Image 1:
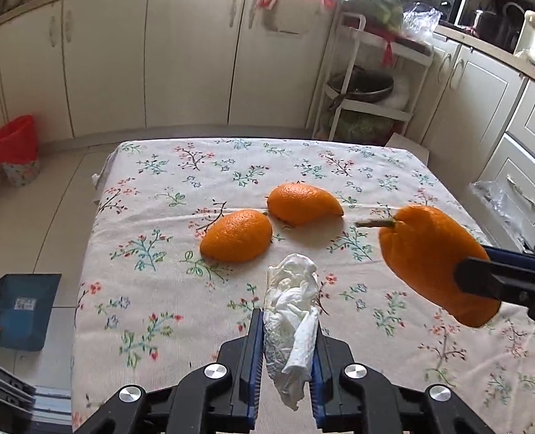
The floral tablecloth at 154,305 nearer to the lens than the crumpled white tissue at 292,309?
no
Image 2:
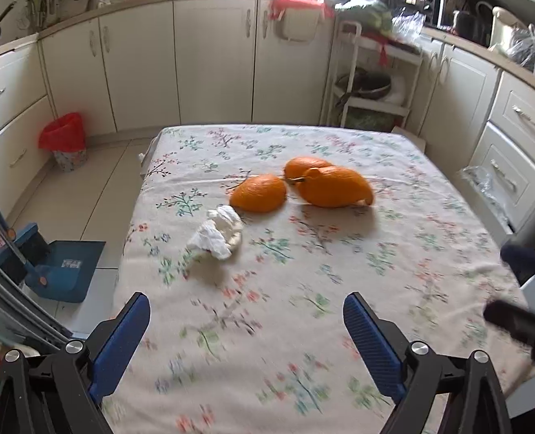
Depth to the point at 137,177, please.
97.9 cm
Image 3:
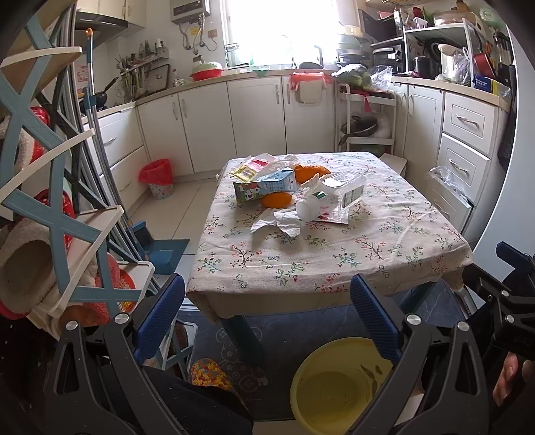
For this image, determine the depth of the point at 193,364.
47.2 cm
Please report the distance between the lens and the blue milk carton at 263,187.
40.0 cm
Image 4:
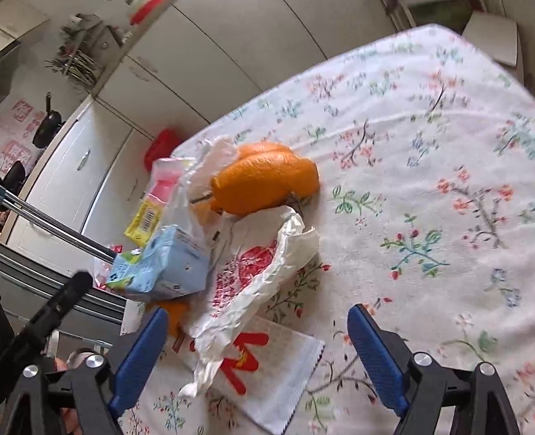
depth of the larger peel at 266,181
19.8 cm
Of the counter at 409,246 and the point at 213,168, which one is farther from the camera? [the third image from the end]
the point at 213,168
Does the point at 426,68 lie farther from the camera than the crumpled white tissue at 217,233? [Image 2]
yes
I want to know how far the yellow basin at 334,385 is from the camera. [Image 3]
36.1 cm
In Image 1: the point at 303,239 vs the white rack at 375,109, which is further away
the white rack at 375,109
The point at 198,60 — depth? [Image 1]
98.4 cm
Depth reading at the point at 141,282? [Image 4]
20.0 cm
